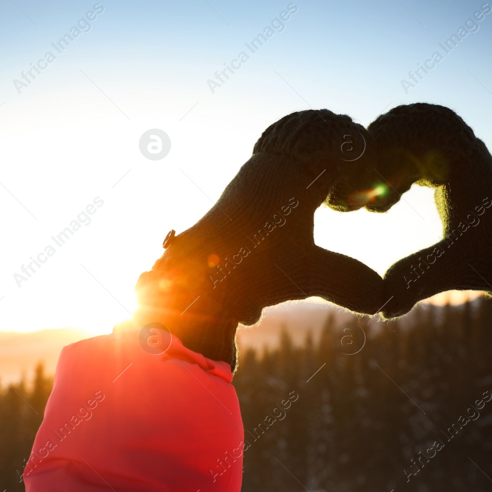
distance camera to the knitted mitten @ <261, 239> (cm): 36.8
